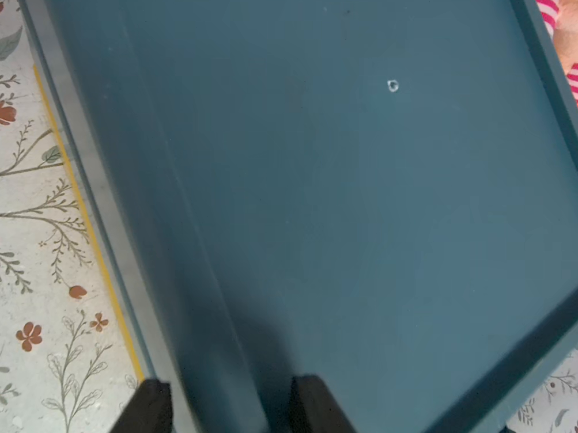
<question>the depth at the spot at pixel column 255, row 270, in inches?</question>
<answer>3.9 inches</answer>
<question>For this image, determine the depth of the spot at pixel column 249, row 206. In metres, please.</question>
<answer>0.101 metres</answer>
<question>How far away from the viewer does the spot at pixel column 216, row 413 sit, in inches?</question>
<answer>3.5 inches</answer>
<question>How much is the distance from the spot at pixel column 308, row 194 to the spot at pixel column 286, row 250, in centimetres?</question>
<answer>1.6 centimetres</answer>
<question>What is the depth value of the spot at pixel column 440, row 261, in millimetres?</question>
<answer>131 millimetres</answer>
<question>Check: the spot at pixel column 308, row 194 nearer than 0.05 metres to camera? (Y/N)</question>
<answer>N</answer>
